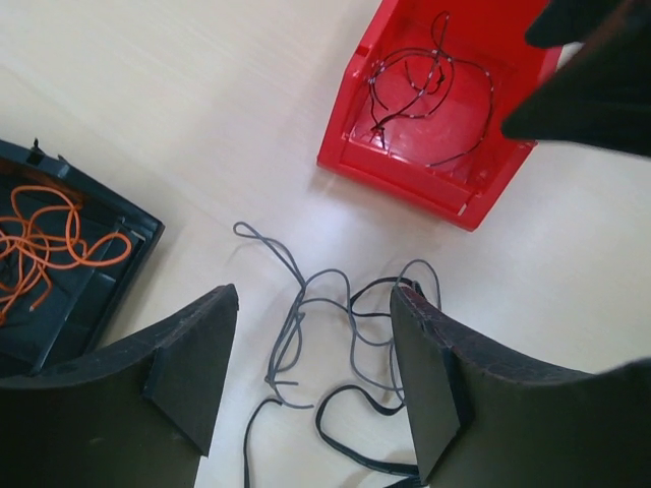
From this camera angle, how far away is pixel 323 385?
268 millimetres

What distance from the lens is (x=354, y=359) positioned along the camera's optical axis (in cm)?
27.4

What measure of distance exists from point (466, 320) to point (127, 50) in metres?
0.33

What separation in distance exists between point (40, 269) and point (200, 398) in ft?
0.70

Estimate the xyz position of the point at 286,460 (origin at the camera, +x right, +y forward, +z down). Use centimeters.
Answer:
(-2.7, 25.5, 13.6)

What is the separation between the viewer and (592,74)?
139 mm

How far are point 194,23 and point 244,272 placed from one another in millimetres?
211

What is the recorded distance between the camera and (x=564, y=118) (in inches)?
6.26

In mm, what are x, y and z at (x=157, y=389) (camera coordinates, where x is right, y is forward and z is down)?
(-36, 84, 30)

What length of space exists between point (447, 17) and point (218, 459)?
1.217 ft

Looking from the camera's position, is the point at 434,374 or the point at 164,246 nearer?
the point at 434,374

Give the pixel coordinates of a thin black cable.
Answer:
(417, 85)

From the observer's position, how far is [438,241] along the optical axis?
298 mm

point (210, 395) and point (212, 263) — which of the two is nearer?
point (210, 395)

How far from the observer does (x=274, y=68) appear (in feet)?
1.04

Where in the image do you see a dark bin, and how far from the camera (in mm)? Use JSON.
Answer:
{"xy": [113, 295], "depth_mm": 232}

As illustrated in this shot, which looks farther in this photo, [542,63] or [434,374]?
[542,63]

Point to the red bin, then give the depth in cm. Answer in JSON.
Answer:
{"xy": [407, 173], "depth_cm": 26.4}

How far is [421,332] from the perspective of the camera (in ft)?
0.34

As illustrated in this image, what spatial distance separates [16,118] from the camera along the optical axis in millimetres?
290
